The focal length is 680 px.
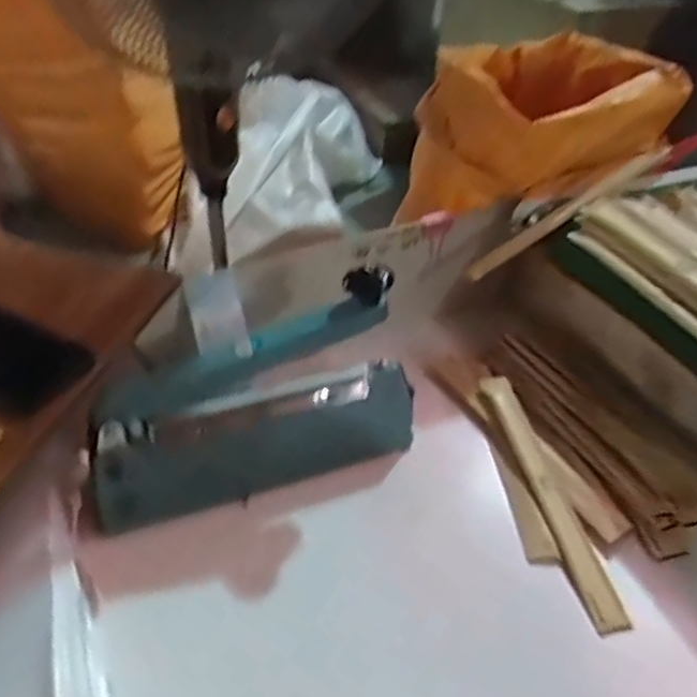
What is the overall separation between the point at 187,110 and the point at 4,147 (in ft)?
4.989

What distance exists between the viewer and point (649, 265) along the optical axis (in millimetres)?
661

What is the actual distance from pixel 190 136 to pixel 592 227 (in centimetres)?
52.5

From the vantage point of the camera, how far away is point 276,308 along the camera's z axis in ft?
2.429

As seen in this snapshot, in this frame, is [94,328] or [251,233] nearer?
[94,328]

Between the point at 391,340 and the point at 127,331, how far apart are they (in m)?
0.286

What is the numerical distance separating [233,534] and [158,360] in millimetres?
177

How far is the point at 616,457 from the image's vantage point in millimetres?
662

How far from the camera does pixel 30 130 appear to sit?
1.850m

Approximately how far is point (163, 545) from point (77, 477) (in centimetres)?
11.0

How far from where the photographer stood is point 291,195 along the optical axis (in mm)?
1752

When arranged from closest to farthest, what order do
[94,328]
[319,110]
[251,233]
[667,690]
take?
1. [667,690]
2. [94,328]
3. [251,233]
4. [319,110]

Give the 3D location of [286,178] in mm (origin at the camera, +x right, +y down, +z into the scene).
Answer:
(-161, -444, 1755)

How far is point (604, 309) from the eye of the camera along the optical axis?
2.538ft

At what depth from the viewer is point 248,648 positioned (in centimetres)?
58.1

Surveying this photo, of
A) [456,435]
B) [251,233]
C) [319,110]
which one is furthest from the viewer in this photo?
[319,110]

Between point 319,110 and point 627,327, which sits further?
point 319,110

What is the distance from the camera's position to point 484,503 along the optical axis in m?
0.635

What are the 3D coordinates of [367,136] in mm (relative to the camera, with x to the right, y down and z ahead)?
(64, -726, 2304)

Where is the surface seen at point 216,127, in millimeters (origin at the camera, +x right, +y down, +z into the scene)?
(-174, -291, 881)

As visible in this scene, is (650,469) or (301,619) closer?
(301,619)

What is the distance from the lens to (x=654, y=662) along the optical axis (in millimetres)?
539

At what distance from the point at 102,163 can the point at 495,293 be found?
1306 millimetres
